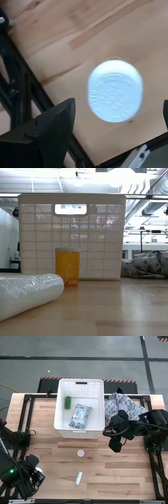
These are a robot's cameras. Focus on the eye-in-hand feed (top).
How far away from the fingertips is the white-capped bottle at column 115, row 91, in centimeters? 4.3 cm
